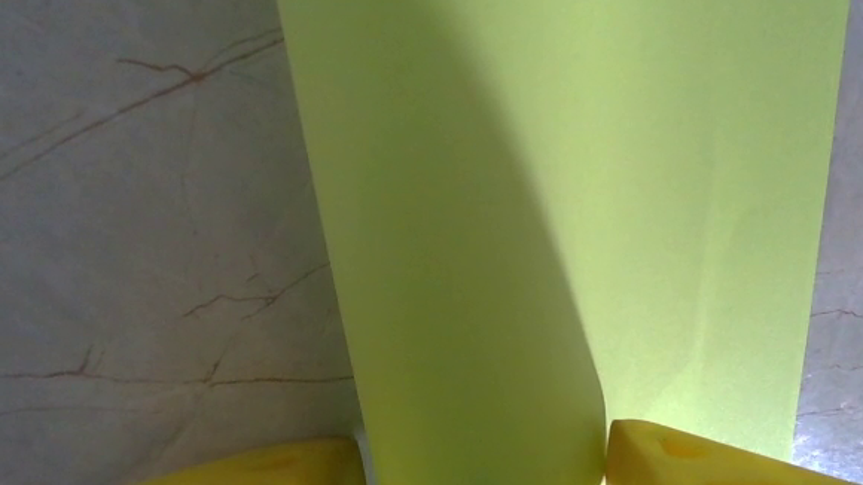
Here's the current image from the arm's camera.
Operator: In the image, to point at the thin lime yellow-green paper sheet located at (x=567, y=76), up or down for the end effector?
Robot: Up.
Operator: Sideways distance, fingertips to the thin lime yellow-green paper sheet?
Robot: Right by 1.3 cm.
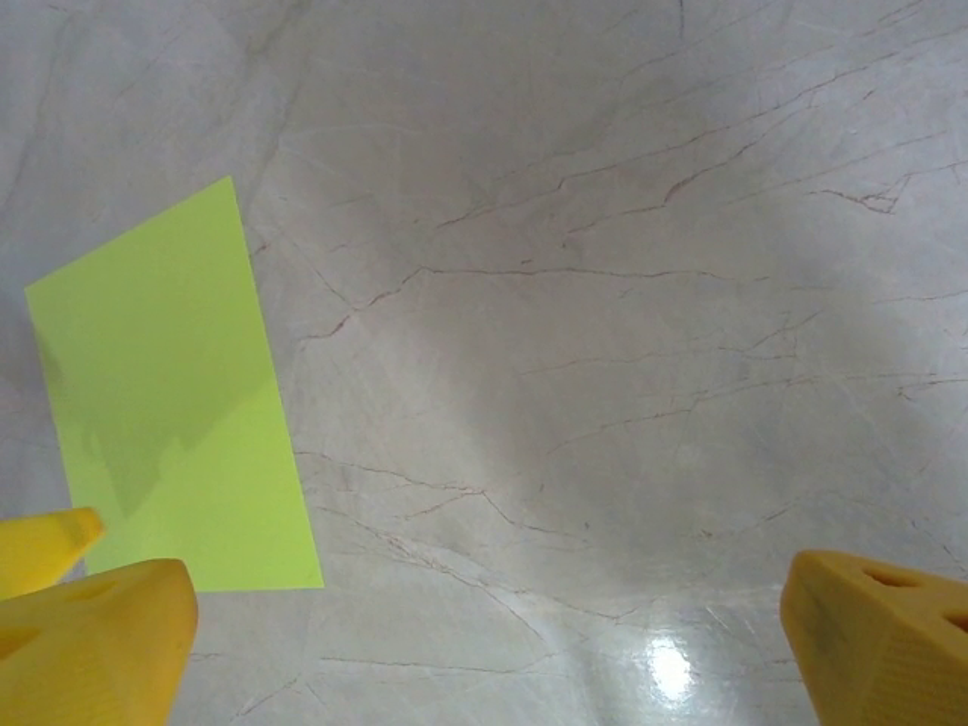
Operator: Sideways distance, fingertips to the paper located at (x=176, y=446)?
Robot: Left by 15.6 cm.
